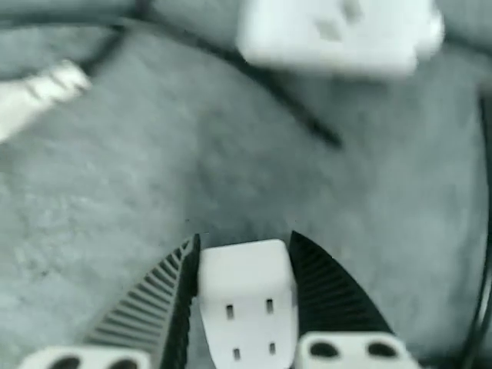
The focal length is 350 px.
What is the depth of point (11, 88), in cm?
10.3
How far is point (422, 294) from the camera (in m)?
0.13
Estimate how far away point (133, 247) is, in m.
0.12
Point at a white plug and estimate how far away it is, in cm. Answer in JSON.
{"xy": [26, 98], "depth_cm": 10.4}
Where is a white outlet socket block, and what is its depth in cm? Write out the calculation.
Location: (374, 38)
Opposite edges: (237, 39), (443, 39)
Size in pixels = 443 - 237 = 206 px
Physical size: about 5.8 cm
Depth = focal length * physical size / size in pixels = 350 * 5.8 / 206 = 9.9 cm
